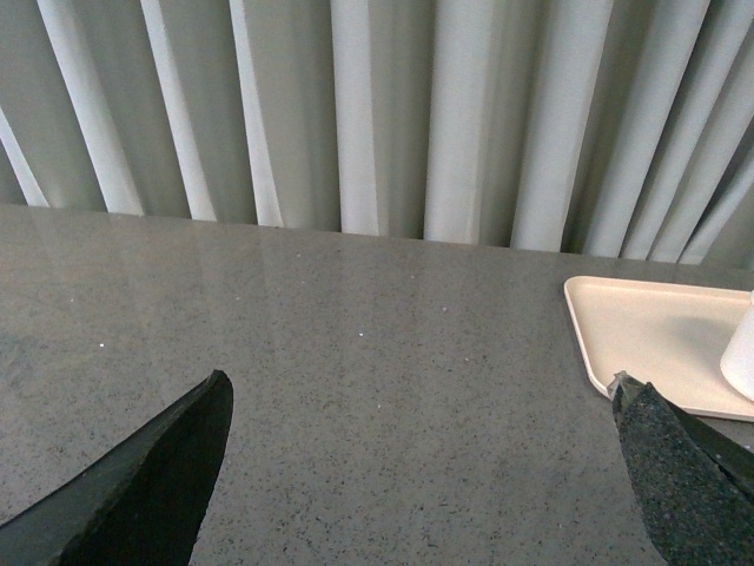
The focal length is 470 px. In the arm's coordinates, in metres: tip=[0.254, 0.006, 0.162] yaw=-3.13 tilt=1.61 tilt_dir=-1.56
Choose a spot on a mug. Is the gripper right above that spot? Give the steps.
Mug: at (742, 355)
Spot straight below the gripper: below the image
Error right in the image ≈ 0.315 m
Error up in the image ≈ 0.250 m
Image right, in the arm's axes = (cos(yaw), sin(yaw)) = (cos(-3.13), sin(-3.13)) = (-1.000, -0.012)
Image up, in the arm's axes = (-sin(yaw), cos(yaw)) = (0.012, -1.000)
Move = error right · image right + error up · image up = 0.315 · (-1.000, -0.012) + 0.250 · (0.012, -1.000) = (-0.312, -0.254) m
Target = tip + move = (0.254, 0.006) + (-0.312, -0.254) = (-0.058, -0.248) m
Length of the move = √((-0.312)² + (-0.254)²) = 0.402 m
Lined up (within 0.02 m)? 0.402 ≥ 0.02, so no
